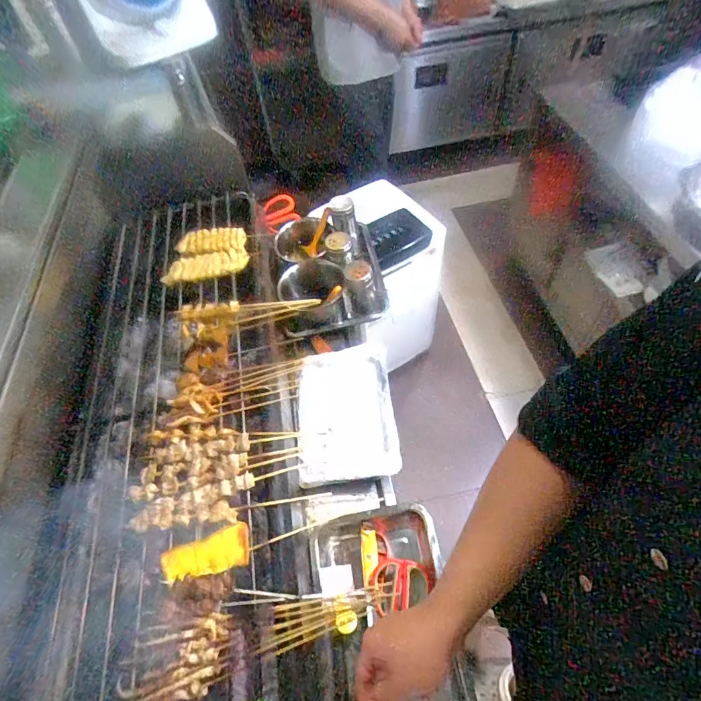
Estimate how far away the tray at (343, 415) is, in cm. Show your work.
Opposite edges: (350, 347), (350, 481)
Real span ≈ 28.0 cm
Span in pixels = 481 - 347 = 134 px
Focal length ≈ 420 px
Depth = focal length × real span / span in pixels = 420 × 28.0 / 134 = 87.8 cm
